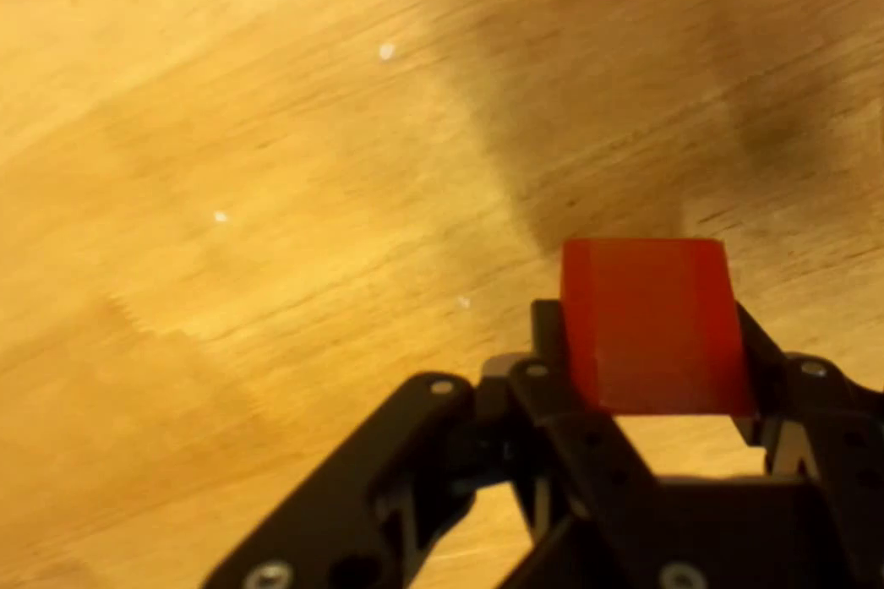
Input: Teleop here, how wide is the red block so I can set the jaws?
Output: 0.042 meters.
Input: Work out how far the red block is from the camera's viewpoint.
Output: 0.147 meters.
